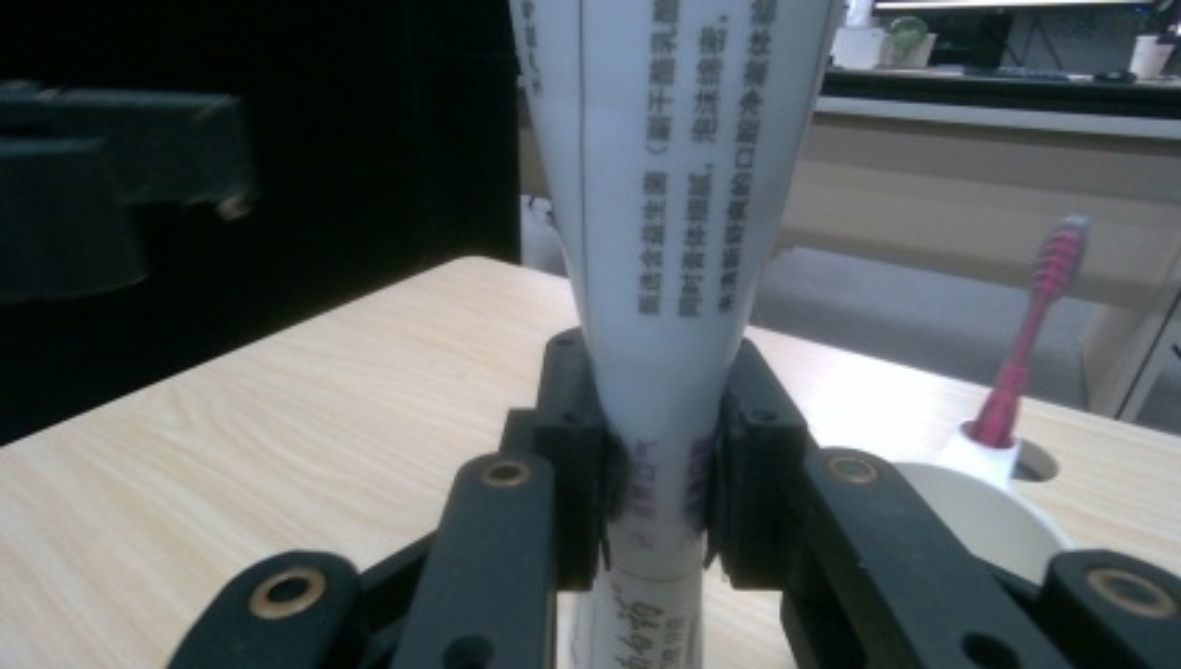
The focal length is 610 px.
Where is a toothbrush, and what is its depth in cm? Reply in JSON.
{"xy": [1059, 257], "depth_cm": 20.5}
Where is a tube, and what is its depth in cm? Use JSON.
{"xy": [669, 85], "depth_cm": 5.0}
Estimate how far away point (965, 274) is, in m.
1.38
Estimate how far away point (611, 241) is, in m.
0.06
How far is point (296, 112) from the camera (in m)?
1.29
